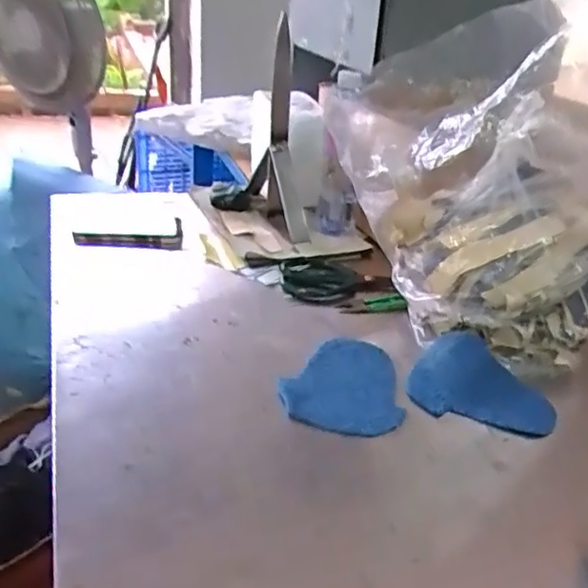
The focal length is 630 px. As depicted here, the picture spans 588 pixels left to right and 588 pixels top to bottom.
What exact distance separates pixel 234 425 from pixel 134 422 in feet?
0.302

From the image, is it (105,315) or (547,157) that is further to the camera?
(105,315)

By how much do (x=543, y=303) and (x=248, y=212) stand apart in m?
0.543

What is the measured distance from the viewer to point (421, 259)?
2.508 ft

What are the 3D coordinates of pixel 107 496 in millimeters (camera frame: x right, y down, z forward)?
(-150, 164, 506)

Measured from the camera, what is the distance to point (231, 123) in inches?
58.51

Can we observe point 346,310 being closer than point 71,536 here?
No

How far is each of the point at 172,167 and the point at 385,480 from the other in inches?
75.57

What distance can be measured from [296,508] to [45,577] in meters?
0.890

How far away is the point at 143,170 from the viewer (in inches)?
95.37

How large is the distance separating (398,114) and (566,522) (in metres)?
0.564

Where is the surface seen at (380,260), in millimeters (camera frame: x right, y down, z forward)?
(136, -52, 973)

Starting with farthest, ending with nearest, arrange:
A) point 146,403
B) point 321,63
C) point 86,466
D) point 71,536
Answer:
point 321,63 > point 146,403 > point 86,466 > point 71,536

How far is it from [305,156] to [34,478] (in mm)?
877

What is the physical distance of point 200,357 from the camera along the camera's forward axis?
67.9 cm

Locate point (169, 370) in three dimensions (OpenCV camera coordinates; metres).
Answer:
(-0.130, 0.080, 0.659)

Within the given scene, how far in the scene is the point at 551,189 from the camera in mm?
740

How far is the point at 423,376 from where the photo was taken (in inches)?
26.30

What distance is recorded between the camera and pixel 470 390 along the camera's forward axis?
2.137 feet

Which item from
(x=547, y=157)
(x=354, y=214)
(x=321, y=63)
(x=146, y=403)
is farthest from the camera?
(x=321, y=63)

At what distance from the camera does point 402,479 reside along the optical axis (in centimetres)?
53.5

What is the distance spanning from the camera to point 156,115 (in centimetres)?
155.5

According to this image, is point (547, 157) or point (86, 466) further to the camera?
point (547, 157)
